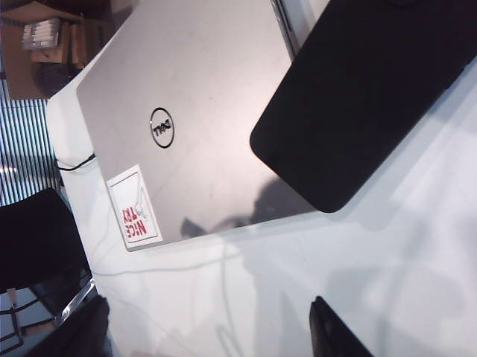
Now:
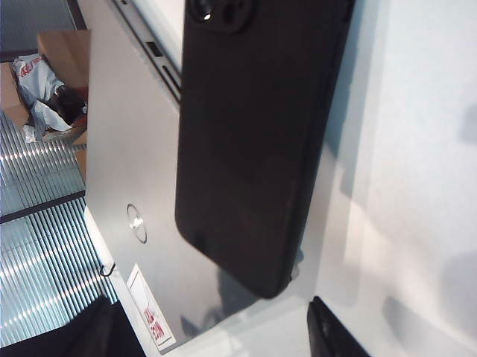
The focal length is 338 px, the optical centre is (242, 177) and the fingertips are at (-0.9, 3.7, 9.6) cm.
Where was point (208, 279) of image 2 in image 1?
[245, 191]
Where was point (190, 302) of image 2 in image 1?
[207, 208]
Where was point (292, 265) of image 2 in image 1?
[356, 192]
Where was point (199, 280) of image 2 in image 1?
[232, 191]
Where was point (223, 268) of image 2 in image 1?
[289, 183]
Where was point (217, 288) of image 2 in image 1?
[254, 200]
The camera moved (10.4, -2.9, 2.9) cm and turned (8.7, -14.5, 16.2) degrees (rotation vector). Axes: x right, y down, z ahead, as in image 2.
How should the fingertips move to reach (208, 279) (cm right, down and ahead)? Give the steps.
Match in image 1: (245, 191)
Lens distortion: small
Corrected for the turn = (245, 191) rotated by (-8.7, 14.5, -16.2) degrees = (344, 230)
Parallax in x = 344 − 208 = 136 px
Pixels from centre = 344 − 242 = 102 px
Depth = (focal length × move right − pixels from centre × move ahead) ÷ parallax = (338 × 10.4 − 102 × 2.9) ÷ 136 = (3515.2 − 295.8) ÷ 136 = 3219.4 ÷ 136 = 23.7 cm
Right of the camera = (x − centre x) × depth ÷ focal length = (208 − 242) × 23.7 ÷ 338 = -2.4 cm
Down from the camera = (y − centre y) × depth ÷ focal length = (279 − 177) × 23.7 ÷ 338 = 7.2 cm
From the fingertips = (right, down, depth) − fingertips = (-2.4, 7.2, 23.7) − (-0.9, 3.7, 9.6) = (-1.5, 3.5, 14.1) cm
Between the fingers? no
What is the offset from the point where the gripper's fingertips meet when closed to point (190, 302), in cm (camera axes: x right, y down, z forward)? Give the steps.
Match in image 1: (207, 208)
Lens distortion: small
Corrected for the turn = (207, 208) rotated by (-8.7, 14.5, -16.2) degrees = (310, 258)
Parallax in x = 310 − 190 = 120 px
Pixels from centre = 310 − 242 = 68 px
Depth = (focal length × move right − pixels from centre × move ahead) ÷ parallax = (338 × 10.4 − 68 × 2.9) ÷ 120 = (3515.2 − 197.2) ÷ 120 = 3318 ÷ 120 = 27.6 cm
Right of the camera = (x − centre x) × depth ÷ focal length = (190 − 242) × 27.6 ÷ 338 = -4.2 cm
Down from the camera = (y − centre y) × depth ÷ focal length = (302 − 177) × 27.6 ÷ 338 = 10.2 cm
From the fingertips = (right, down, depth) − fingertips = (-4.2, 10.2, 27.6) − (-0.9, 3.7, 9.6) = (-3.3, 6.5, 18.0) cm
Between the fingers? no
